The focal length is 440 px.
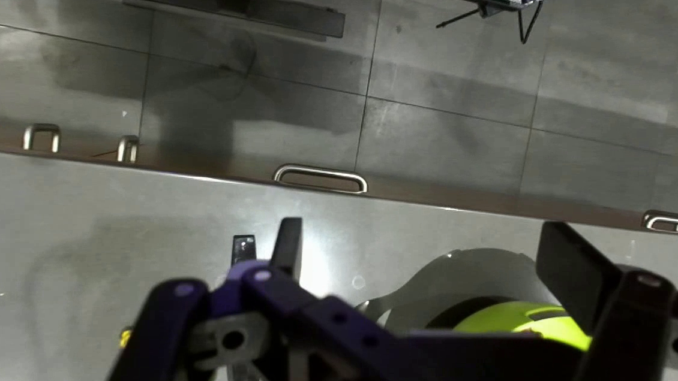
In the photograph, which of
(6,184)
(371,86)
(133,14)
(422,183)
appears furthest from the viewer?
(422,183)

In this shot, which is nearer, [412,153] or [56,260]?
[56,260]

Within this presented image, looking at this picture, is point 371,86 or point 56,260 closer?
point 56,260

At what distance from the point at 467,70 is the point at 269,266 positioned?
1396 millimetres

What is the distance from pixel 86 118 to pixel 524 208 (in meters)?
1.36

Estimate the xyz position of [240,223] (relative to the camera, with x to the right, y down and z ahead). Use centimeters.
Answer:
(-7.4, 2.5, 33.5)

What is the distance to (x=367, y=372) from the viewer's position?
77 millimetres

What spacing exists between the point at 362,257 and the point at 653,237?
32.6cm

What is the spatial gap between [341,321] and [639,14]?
6.397 feet

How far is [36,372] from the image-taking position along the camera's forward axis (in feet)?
1.00

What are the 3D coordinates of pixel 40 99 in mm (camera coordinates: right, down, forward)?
(-726, -221, 1078)

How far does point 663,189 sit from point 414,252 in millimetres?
1769

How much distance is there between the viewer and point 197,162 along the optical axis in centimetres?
119.7

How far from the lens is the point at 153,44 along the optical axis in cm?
112.8

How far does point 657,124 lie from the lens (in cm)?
165.5

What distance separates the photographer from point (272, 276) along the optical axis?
115 millimetres

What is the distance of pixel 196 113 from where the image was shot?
1.18 meters

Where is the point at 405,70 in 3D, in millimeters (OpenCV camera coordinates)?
(202, -361, 1325)

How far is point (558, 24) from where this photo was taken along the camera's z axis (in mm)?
1470

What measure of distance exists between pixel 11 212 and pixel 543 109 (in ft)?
5.03

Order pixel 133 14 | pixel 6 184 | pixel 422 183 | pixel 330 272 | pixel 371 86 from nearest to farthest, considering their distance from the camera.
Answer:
pixel 6 184 < pixel 330 272 < pixel 133 14 < pixel 371 86 < pixel 422 183

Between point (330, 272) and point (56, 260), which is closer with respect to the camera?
point (56, 260)

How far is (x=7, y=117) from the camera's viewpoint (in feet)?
3.49
